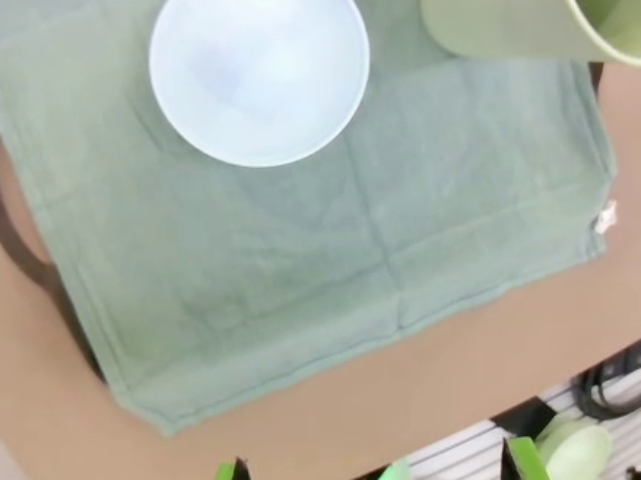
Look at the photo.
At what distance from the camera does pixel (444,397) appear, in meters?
I'd say 0.427 m.

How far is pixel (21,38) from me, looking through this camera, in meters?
Around 0.259 m.

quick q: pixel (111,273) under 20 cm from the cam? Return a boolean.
False

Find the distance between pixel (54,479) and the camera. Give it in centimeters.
33.0 cm, roughly.

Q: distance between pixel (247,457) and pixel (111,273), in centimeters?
~17.7 cm

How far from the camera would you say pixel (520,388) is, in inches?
Its depth is about 17.8 in.

